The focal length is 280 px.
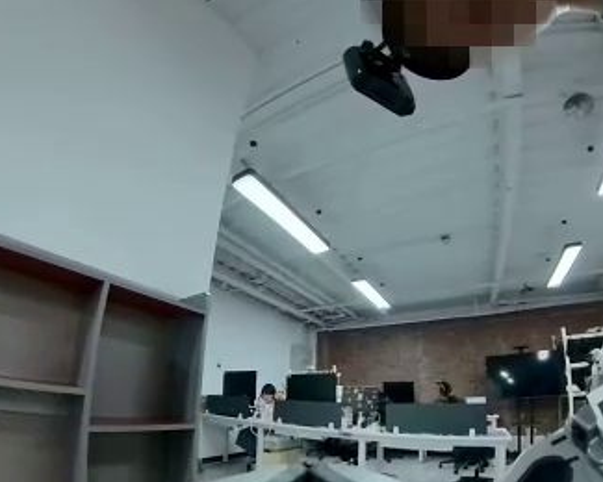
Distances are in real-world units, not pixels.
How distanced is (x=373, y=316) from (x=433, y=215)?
9.137 ft

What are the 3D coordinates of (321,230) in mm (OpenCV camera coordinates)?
(232, -121, 3253)

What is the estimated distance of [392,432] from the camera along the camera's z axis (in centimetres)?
190.4

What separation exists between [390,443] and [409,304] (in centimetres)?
319.2

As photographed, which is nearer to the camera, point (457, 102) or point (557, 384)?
point (457, 102)

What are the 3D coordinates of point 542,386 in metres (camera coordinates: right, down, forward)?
(3.647, 1.901, 2.976)

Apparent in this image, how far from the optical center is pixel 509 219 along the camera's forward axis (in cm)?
238.0

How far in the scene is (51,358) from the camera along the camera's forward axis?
0.413 m

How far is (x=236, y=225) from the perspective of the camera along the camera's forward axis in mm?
3150

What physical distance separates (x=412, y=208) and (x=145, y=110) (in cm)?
254.4

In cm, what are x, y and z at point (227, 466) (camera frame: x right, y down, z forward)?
(-107.8, 306.2, 296.3)

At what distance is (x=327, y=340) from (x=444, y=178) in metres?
4.096

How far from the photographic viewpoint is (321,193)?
2733 mm

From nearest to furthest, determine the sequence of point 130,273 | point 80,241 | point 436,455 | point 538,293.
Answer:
point 80,241, point 130,273, point 436,455, point 538,293

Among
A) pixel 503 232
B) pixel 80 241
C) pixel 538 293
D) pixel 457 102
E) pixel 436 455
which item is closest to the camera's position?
pixel 80 241

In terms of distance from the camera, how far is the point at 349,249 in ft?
11.718

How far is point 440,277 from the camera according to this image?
3994 mm

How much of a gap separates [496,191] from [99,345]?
3.065m

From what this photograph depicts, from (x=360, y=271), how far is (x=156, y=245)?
3.577 m

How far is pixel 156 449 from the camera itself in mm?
511

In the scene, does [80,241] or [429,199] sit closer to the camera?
[80,241]

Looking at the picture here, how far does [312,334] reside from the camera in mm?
5393

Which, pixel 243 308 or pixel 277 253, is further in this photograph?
pixel 243 308
